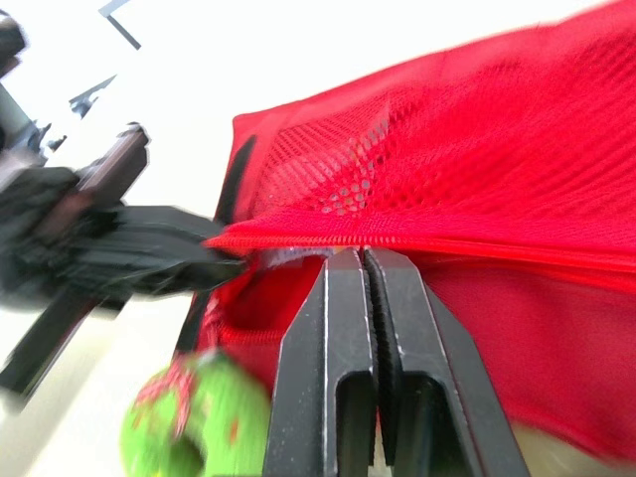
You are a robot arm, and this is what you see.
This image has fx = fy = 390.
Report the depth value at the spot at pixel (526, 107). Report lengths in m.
Approx. 0.123 m
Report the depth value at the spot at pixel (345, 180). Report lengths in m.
Approx. 0.142 m
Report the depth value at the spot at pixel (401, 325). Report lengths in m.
Approx. 0.064 m
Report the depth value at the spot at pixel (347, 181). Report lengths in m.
Approx. 0.141 m
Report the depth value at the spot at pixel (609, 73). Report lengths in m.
Approx. 0.115 m
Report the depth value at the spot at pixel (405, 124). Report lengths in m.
Approx. 0.140 m
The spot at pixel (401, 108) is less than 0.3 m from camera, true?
Yes
